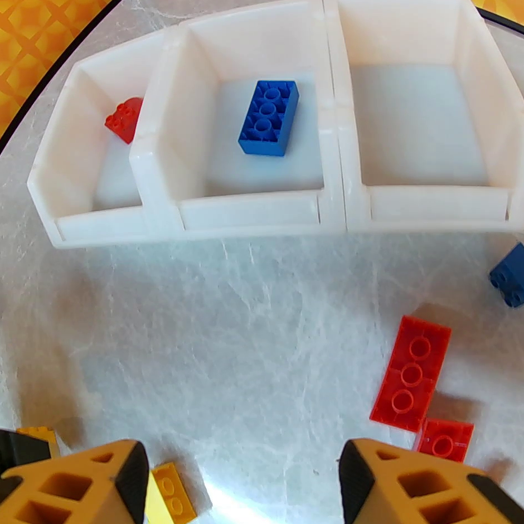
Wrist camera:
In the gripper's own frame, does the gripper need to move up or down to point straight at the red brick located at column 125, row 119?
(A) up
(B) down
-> A
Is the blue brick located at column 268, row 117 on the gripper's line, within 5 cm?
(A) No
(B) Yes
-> A
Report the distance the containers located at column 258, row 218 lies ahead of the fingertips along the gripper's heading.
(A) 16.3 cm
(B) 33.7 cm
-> A
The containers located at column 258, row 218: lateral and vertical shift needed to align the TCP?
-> right by 1.3 cm, up by 0.1 cm
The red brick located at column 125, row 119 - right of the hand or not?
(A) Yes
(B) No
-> B
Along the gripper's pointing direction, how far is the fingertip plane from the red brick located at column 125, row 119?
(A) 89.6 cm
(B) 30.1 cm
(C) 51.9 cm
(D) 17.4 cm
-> B
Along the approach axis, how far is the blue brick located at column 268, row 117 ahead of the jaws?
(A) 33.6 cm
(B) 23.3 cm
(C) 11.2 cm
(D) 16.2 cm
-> B
